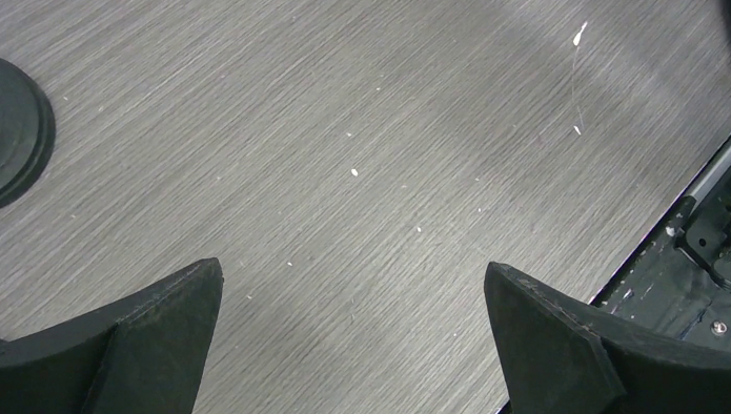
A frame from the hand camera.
Between the spot at (512,61) and the spot at (216,253), the more distant from the lens is the spot at (512,61).
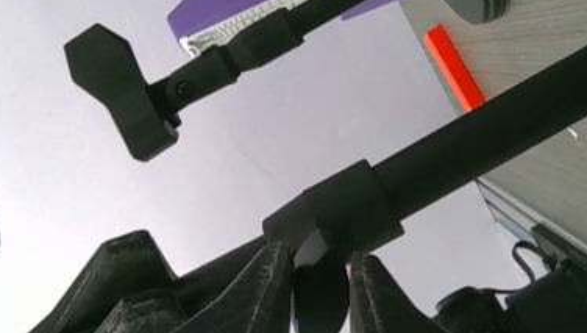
Between the spot at (53,202) and the spot at (586,200), the more distant from the lens is the spot at (53,202).
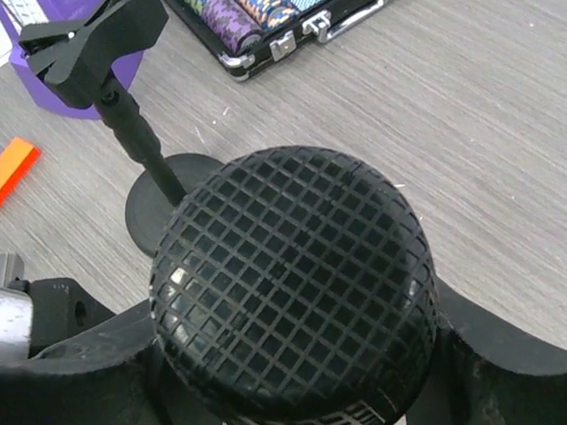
Between the spot at (477,152) and the spot at (237,317), the more distant from the lens is the spot at (477,152).
